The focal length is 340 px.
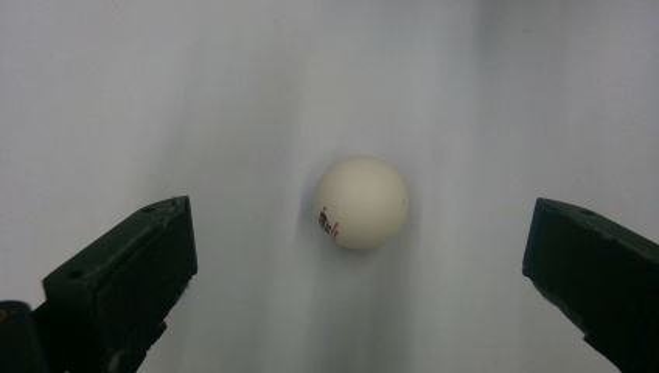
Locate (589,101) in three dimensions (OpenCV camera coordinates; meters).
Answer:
(0.132, -0.043, 0.170)

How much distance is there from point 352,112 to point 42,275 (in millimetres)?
193

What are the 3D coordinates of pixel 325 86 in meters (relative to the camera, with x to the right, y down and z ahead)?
(-0.002, -0.057, 0.190)

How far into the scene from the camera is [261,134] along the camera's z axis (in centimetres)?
18.8

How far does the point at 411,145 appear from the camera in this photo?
0.18 meters

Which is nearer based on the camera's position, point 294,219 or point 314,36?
point 294,219

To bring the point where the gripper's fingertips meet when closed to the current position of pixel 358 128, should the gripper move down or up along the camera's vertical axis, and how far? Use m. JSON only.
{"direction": "up", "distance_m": 0.039}

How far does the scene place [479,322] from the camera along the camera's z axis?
15.4 cm

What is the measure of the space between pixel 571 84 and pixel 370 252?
135mm

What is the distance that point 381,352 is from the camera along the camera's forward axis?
156mm

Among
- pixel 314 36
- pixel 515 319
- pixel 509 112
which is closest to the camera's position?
pixel 515 319

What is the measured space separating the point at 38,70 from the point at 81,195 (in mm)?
95

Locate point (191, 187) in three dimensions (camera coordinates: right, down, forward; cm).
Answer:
(-7.6, 0.0, 18.6)

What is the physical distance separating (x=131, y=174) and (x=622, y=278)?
0.21 m

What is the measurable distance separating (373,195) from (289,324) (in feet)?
0.26

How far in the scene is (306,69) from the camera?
0.19m

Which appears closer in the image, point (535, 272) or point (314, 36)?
point (535, 272)

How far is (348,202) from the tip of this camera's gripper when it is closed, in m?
0.02

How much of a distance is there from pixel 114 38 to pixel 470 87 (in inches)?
8.71

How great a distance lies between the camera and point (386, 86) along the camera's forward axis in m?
0.18

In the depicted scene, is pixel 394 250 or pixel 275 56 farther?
pixel 275 56

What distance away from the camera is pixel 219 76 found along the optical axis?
0.20 m

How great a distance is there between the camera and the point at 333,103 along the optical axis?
0.19m

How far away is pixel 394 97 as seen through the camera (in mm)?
183

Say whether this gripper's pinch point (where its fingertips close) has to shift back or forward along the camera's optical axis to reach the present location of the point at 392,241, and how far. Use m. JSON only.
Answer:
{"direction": "forward", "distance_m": 0.053}

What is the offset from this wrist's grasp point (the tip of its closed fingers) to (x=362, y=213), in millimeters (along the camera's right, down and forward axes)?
(4, 3, 20)

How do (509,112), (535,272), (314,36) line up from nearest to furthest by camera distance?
1. (535,272)
2. (509,112)
3. (314,36)
